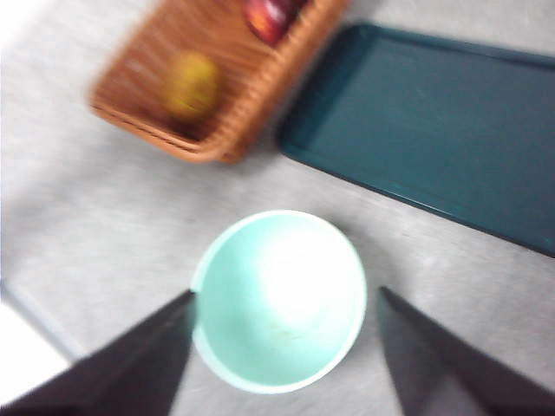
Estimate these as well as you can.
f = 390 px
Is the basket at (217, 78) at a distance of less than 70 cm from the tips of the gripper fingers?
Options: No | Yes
Yes
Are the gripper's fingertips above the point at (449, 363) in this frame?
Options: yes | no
yes
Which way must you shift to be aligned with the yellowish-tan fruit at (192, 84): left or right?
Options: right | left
left
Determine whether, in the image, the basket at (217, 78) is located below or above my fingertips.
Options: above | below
above
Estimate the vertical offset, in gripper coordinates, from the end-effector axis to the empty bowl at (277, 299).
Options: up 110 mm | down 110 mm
down 110 mm
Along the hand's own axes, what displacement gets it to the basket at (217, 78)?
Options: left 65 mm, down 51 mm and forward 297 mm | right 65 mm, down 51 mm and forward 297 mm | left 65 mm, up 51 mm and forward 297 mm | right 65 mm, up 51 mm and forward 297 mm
left 65 mm, up 51 mm and forward 297 mm
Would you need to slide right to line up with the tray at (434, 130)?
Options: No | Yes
Yes
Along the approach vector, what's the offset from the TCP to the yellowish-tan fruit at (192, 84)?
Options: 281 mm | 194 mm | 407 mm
281 mm
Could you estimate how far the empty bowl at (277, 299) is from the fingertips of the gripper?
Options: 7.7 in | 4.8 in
7.7 in
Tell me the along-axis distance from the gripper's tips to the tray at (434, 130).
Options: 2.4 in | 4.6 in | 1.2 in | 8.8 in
8.8 in
